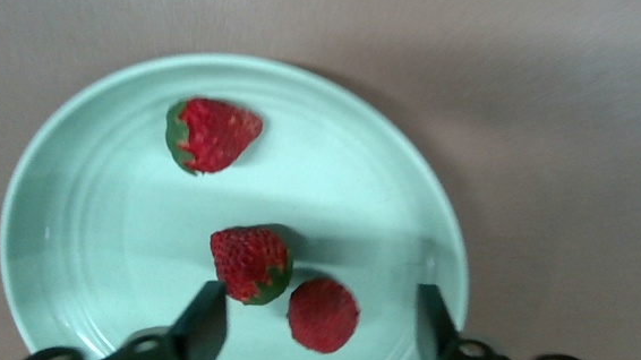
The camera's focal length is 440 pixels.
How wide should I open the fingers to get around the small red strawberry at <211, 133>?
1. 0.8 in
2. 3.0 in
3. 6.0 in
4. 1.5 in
4
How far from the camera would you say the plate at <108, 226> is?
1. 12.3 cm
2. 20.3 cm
2
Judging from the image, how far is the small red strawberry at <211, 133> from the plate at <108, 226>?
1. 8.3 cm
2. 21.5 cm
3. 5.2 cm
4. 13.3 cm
1
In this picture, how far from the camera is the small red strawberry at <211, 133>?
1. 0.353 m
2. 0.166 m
2
